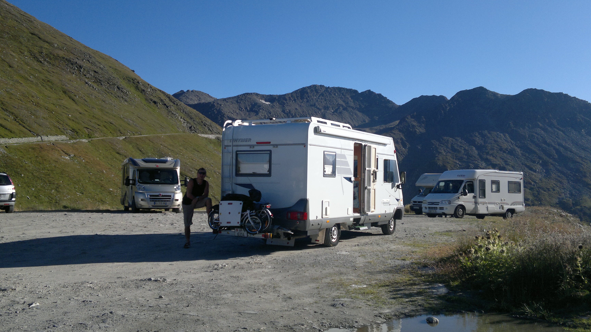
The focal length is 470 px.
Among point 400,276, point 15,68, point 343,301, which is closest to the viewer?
point 343,301

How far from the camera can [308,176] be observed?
35.4 feet

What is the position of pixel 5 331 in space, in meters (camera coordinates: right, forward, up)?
(-3.21, 5.13, -1.84)

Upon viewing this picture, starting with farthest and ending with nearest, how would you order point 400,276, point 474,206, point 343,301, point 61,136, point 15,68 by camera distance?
point 15,68, point 61,136, point 474,206, point 400,276, point 343,301

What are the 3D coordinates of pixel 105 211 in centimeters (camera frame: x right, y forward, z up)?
(-1039, 2532, -247)

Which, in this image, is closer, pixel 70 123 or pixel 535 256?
pixel 535 256

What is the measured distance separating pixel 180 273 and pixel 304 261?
266 centimetres

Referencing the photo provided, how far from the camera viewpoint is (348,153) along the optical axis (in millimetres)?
12746

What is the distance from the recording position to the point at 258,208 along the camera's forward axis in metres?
10.9

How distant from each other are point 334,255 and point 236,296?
4131 millimetres

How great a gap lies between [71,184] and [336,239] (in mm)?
37833

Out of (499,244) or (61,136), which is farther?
(61,136)

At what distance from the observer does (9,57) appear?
243ft

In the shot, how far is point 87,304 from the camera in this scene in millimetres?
6355

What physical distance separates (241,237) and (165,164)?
12845mm

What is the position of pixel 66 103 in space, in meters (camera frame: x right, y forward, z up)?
(-35.53, 71.30, 9.74)

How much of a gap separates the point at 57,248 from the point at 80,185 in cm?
3607

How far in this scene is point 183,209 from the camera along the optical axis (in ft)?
36.7

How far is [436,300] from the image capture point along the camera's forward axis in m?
7.00

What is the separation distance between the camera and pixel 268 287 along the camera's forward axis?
766cm

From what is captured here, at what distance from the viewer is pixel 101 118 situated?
7422 centimetres

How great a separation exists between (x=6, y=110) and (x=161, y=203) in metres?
43.0

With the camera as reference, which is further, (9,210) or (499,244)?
(9,210)
